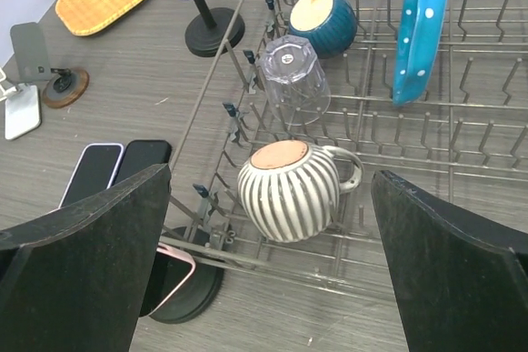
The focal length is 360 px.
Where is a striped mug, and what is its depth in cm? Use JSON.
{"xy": [291, 187], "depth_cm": 31.3}
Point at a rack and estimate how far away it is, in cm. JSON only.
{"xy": [461, 120], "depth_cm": 35.6}
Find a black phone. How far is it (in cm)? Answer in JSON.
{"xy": [144, 154], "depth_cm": 53.2}
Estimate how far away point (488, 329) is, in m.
0.069
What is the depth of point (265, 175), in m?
0.324
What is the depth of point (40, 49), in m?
0.589
